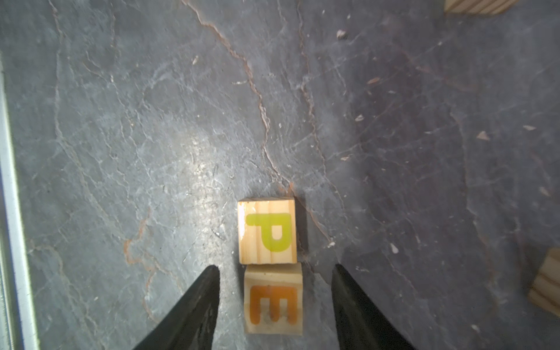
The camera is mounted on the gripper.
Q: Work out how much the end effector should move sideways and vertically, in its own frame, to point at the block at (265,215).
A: left: 6 millimeters, up: 24 millimeters
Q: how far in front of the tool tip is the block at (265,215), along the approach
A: around 17 millimeters
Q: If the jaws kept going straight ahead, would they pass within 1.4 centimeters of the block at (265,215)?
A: nope
